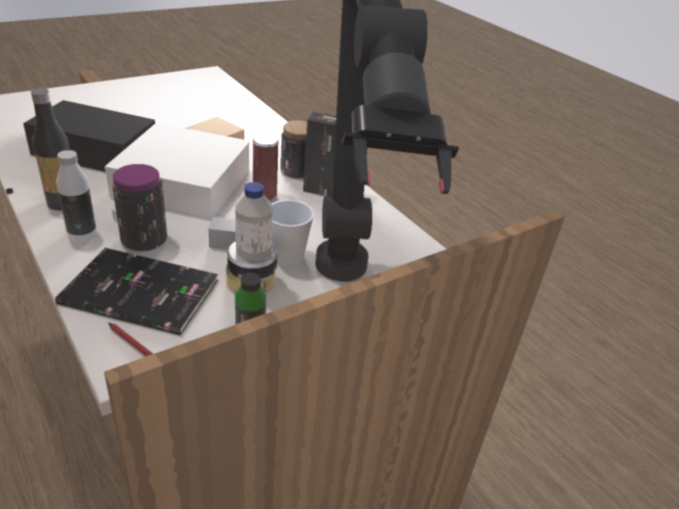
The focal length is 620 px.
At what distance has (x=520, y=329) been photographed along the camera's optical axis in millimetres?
1115

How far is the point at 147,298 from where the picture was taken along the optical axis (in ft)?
3.33

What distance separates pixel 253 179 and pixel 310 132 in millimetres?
153

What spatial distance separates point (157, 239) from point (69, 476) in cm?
103.9

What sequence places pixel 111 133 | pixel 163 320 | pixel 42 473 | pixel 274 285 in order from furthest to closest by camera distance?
pixel 42 473, pixel 111 133, pixel 274 285, pixel 163 320

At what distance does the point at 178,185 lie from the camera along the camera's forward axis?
1209 millimetres

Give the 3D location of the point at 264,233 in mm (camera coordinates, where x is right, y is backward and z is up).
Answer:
(-121, -1003, 34)

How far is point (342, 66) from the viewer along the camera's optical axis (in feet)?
3.22

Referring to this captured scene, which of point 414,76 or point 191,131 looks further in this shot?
point 191,131

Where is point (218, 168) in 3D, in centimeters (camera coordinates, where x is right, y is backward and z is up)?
(-24.4, -125.7, 17.4)

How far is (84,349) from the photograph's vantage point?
930 millimetres

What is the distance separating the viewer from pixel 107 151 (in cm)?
131.0

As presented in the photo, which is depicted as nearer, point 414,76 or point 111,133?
point 414,76

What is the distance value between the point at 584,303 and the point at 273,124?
5.532ft

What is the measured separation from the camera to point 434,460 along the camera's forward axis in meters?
1.22

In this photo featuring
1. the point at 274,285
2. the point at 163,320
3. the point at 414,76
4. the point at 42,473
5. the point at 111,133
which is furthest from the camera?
the point at 42,473

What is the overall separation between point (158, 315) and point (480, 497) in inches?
50.43

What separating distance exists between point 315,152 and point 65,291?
55.6 cm

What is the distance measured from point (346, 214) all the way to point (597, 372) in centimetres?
166.3

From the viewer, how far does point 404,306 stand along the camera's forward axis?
2.813 feet

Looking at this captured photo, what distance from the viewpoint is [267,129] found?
1586 mm

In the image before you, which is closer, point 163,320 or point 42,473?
point 163,320

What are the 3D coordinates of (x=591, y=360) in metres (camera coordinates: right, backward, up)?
(0.963, -2.361, -0.406)
